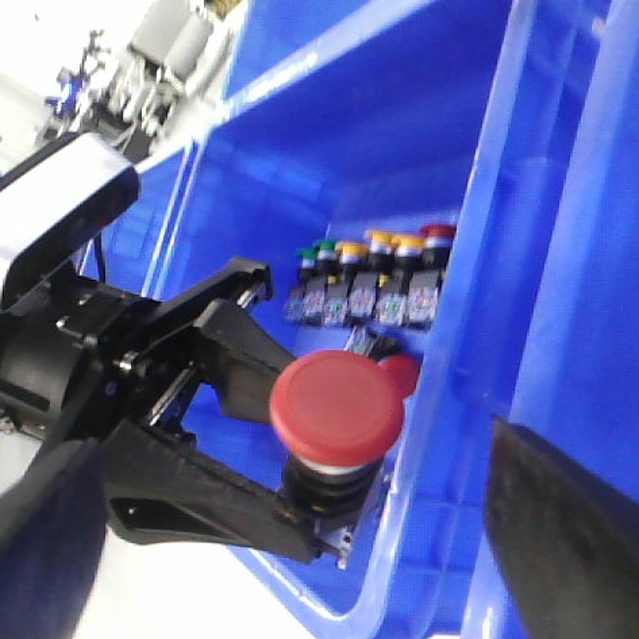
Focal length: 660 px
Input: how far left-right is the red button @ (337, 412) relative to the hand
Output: Right by 1.2 cm.
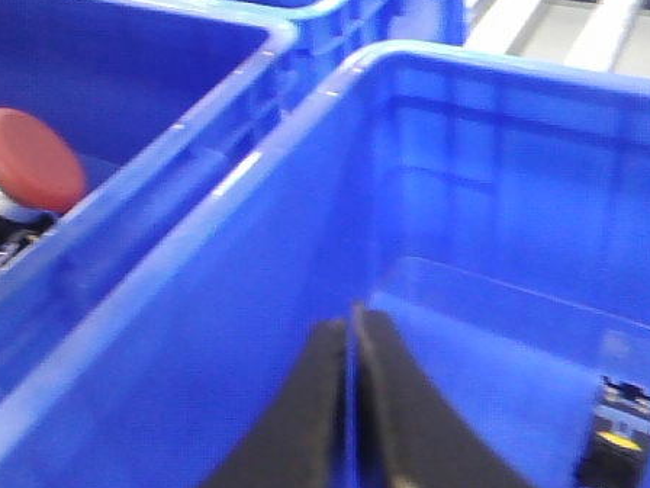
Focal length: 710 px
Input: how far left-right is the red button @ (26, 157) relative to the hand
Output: Left by 9.7 cm.
